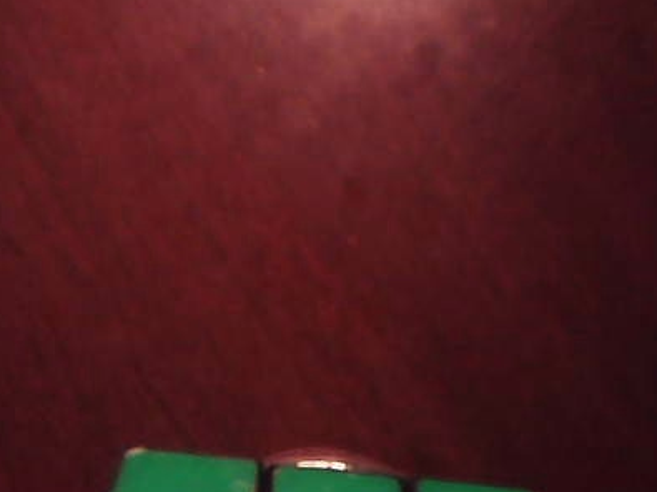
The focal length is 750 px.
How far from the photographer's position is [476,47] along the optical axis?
0.740 feet

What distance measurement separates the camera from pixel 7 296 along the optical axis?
8.25 inches

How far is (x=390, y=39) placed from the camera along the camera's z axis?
0.226m

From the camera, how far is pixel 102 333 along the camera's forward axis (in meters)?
0.208

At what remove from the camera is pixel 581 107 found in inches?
8.75

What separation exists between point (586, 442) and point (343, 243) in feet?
0.285

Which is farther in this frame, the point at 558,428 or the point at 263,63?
the point at 263,63

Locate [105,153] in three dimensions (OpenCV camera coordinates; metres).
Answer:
(-0.062, -0.026, 0.218)

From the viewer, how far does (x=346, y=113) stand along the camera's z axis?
221mm

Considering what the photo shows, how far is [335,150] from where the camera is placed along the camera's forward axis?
0.717 ft

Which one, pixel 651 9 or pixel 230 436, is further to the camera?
pixel 651 9

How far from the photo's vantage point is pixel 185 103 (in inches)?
8.72

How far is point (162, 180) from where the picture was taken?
0.217 m

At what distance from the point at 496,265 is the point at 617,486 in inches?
2.71

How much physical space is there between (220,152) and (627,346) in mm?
128

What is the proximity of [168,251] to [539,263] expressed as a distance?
10.4 centimetres

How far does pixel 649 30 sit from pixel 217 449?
0.176 meters

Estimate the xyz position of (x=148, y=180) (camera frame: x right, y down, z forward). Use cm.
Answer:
(-5.0, -1.8, 21.7)

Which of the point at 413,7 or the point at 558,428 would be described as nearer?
the point at 558,428

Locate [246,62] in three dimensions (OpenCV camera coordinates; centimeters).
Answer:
(-2.3, -5.3, 22.4)

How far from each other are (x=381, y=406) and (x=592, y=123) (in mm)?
103
